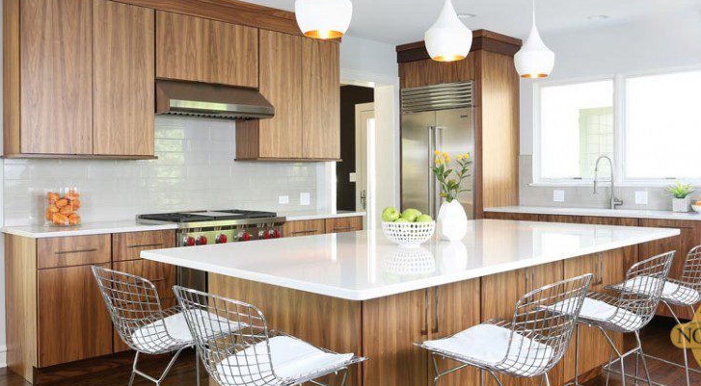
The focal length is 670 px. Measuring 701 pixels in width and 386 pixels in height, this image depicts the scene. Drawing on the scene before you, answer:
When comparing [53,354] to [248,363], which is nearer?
[248,363]

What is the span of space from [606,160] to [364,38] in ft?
8.00

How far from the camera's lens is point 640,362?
4.10m

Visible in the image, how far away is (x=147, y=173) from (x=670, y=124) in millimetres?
4156

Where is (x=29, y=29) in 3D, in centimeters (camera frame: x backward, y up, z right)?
(-390, 95, -186)

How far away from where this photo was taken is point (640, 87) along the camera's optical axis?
560 cm

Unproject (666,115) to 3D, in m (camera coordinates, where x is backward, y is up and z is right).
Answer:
(-5.44, 0.64, 2.61)

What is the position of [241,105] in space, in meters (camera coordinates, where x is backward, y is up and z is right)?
(-4.78, 0.63, -0.78)

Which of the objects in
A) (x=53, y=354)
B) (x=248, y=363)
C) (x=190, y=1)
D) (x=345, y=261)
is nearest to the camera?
(x=248, y=363)

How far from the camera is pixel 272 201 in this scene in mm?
5605

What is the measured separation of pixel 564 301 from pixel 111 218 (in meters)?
3.33

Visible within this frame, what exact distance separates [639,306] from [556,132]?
11.8ft

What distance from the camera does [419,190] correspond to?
21.1 ft

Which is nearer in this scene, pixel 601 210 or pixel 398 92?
pixel 601 210

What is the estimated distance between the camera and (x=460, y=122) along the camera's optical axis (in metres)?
6.11

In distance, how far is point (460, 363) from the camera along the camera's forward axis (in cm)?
275

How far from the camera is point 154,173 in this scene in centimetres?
486

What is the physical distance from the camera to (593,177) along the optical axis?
19.3 ft

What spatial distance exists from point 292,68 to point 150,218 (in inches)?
64.1

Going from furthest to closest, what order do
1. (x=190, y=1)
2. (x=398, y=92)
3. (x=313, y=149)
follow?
(x=398, y=92), (x=313, y=149), (x=190, y=1)

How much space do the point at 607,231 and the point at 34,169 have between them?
3.49m

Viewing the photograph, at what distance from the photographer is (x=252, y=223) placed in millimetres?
4646

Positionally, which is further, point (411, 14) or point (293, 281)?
point (411, 14)
